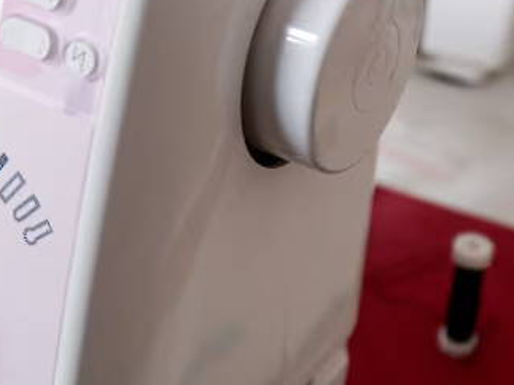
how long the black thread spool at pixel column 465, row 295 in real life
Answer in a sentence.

From one end to the other, the black thread spool at pixel column 465, row 295 is roughly 49 millimeters.

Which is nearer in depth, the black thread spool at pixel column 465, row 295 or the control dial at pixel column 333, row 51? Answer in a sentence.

Of the black thread spool at pixel column 465, row 295 and the control dial at pixel column 333, row 51, nearest the camera position is the control dial.

